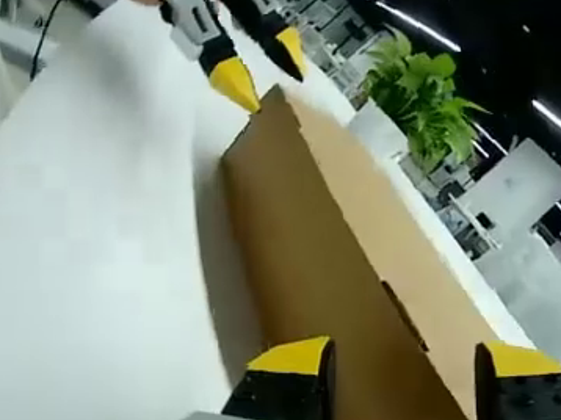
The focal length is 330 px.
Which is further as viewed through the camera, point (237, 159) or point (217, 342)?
point (237, 159)

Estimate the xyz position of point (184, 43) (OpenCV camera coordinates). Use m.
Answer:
(-0.085, -0.124, 0.228)

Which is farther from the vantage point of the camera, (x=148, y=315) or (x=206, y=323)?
(x=206, y=323)

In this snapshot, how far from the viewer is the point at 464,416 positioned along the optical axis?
3.77 inches

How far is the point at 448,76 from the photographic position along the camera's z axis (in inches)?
25.14

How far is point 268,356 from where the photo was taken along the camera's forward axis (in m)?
0.10

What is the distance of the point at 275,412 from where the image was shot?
0.07 meters

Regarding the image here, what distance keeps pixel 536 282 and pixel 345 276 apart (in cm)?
110.1

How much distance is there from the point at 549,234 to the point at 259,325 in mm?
5459

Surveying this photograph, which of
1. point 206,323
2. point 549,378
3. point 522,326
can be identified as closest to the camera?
point 549,378

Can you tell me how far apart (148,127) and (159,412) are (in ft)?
0.63

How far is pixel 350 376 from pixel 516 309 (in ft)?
3.51

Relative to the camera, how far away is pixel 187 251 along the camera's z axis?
7.73 inches

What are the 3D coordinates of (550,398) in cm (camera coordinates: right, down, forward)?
(6.1, 5.1, 5.2)

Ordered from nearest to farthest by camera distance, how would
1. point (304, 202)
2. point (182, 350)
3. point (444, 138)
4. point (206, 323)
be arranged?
point (182, 350) < point (206, 323) < point (304, 202) < point (444, 138)

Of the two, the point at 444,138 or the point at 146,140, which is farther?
the point at 444,138

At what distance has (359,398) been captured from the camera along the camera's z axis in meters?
0.13

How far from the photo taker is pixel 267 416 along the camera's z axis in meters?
0.07

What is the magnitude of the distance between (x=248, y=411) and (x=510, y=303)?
115.5cm

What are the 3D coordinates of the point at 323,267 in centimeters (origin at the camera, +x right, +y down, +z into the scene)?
(2.2, 3.1, 17.4)

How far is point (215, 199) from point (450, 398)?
203mm

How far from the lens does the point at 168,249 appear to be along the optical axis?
0.614 ft

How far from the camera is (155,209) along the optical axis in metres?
0.20
